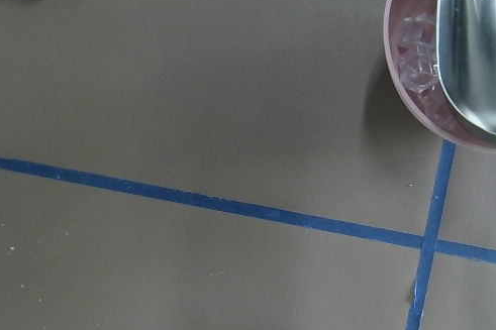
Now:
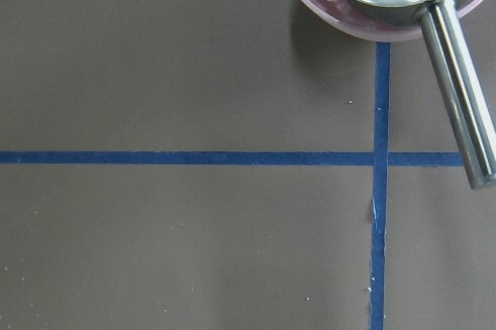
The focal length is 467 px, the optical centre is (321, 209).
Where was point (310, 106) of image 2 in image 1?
[371, 181]
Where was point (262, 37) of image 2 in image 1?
[335, 106]
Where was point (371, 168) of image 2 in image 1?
[419, 251]
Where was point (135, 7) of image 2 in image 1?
[213, 48]
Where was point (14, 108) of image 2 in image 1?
[62, 122]
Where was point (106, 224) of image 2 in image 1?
[142, 259]
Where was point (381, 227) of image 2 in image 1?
[418, 309]
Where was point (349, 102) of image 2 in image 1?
[409, 185]
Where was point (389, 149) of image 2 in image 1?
[439, 237]
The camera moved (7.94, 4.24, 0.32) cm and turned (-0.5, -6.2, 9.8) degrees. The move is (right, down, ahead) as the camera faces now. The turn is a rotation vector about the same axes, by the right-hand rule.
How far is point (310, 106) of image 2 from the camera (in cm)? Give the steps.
Match in image 1: (371, 181)
Lens distortion: small
Without the rotation = (371, 181) rotated by (0.5, 6.2, -9.8) degrees = (417, 164)
Shift in x = 417 - 310 = 107 px
Pixels from centre = 417 - 321 = 96 px
Depth = (focal length * move right - pixels from centre * move ahead) / shift = (467 * 7.94 - 96 * 0.32) / 107 = (3707.98 - 30.72) / 107 = 3677.26 / 107 = 34.4 cm
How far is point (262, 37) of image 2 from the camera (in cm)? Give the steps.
Match in image 1: (335, 106)
Lens distortion: small
Without the rotation = (335, 106) rotated by (0.5, 6.2, -9.8) degrees = (367, 96)
Shift in x = 367 - 262 = 105 px
Pixels from centre = 367 - 321 = 46 px
Depth = (focal length * move right - pixels from centre * move ahead) / shift = (467 * 7.94 - 46 * 0.32) / 105 = (3707.98 - 14.72) / 105 = 3693.26 / 105 = 35.2 cm
